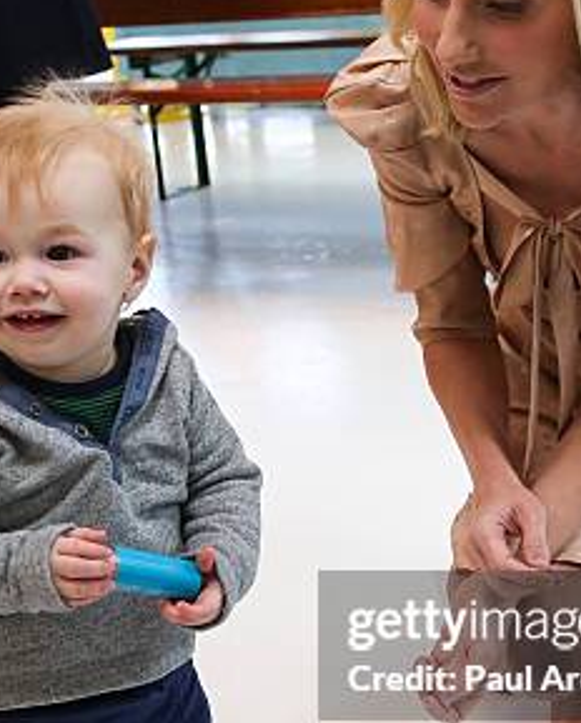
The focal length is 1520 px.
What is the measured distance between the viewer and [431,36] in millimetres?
1182

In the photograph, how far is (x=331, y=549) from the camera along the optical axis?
1.79m

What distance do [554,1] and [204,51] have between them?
9.59ft

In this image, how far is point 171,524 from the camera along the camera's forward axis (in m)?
1.03

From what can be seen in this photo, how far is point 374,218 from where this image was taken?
12.3 feet

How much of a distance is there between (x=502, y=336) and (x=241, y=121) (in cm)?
438

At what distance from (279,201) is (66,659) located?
319cm

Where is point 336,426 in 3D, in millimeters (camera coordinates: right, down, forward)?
(68, 95, 2205)

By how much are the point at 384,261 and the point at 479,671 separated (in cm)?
202

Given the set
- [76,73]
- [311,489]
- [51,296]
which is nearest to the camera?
[51,296]

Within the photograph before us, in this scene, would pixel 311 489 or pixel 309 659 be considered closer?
pixel 309 659

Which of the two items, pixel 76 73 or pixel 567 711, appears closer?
pixel 567 711

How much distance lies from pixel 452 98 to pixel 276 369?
1.37 metres

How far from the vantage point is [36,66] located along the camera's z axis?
2325 mm

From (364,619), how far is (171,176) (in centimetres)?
317

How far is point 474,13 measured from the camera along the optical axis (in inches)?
44.6

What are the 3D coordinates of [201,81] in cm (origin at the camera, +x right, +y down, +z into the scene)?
(-23, -72, 390)

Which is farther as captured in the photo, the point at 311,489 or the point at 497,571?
the point at 311,489

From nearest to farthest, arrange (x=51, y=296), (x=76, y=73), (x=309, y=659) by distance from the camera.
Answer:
1. (x=51, y=296)
2. (x=309, y=659)
3. (x=76, y=73)

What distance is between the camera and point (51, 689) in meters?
0.99

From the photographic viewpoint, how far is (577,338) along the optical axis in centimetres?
134

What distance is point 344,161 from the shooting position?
4678mm

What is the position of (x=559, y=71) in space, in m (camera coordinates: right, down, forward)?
(0.21, -0.22, 1.17)
